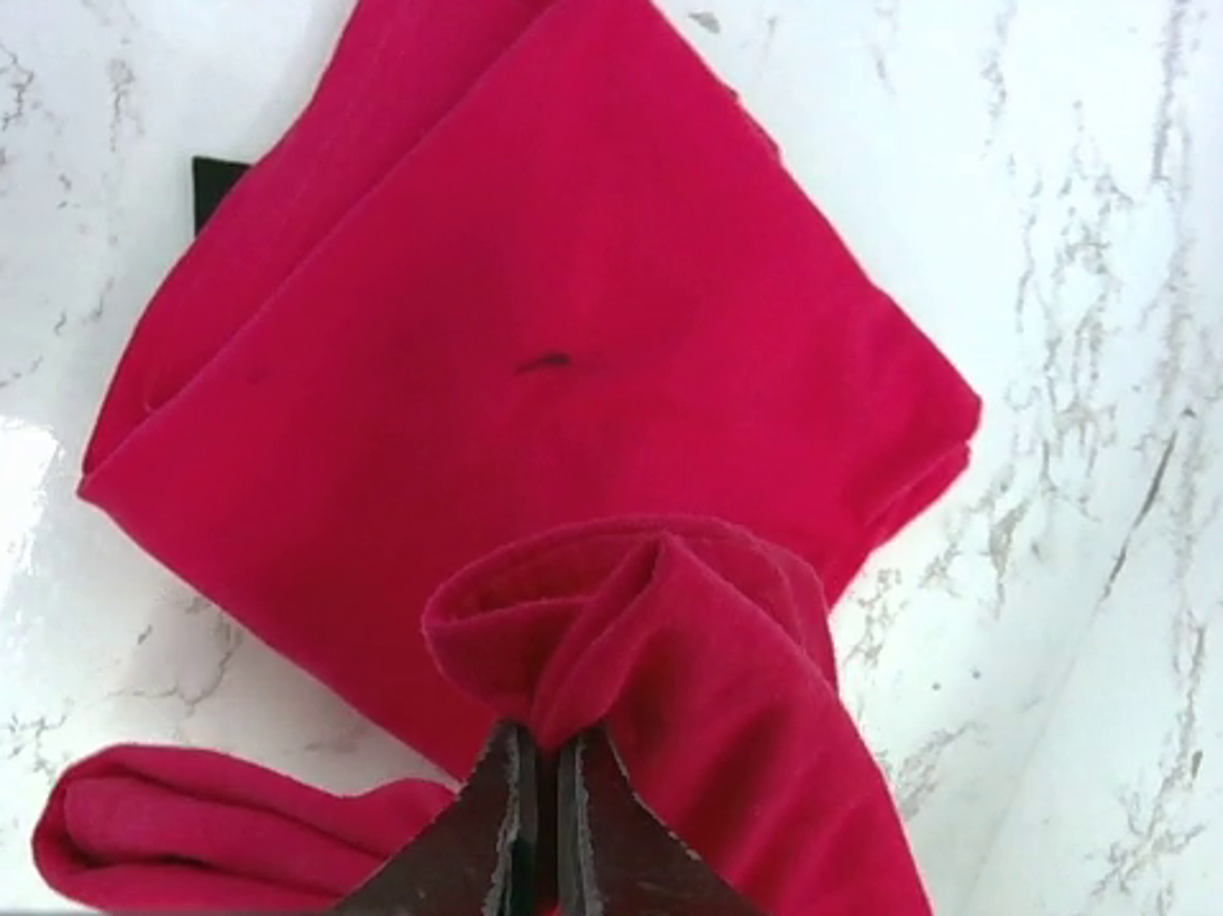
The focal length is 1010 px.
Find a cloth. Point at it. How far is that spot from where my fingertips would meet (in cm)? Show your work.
Where the fingertips would meet: pixel (550, 733), depth ≈ 14.9 cm
Cloth: pixel (523, 295), depth ≈ 31.0 cm
Forward = object depth − fingertip depth = 31.0 − 14.9 = 16.1 cm
Right of the fingertips ≈ -1.0 cm
Down from the fingertips ≈ -11.5 cm
Total distance = √(forward² + right² + down²) = √(16.1² + (-1.0)² + (-11.5)²) = 19.8 cm
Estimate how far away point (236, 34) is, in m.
0.297
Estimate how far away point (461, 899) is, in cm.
7.9
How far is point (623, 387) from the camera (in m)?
0.326
